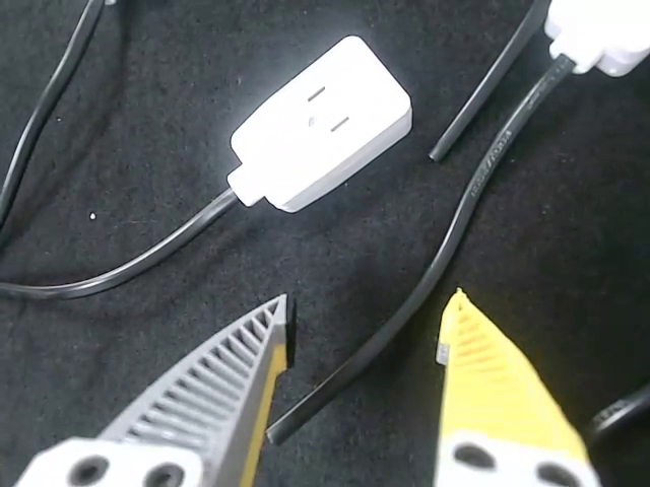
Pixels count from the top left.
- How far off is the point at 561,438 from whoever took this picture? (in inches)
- about 3.4 in
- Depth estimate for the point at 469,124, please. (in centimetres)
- about 14.0 cm
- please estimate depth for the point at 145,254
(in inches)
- about 6.3 in
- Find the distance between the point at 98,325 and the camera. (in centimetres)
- about 16.4 cm
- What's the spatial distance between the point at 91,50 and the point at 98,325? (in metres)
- about 0.107 m
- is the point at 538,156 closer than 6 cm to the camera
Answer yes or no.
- no
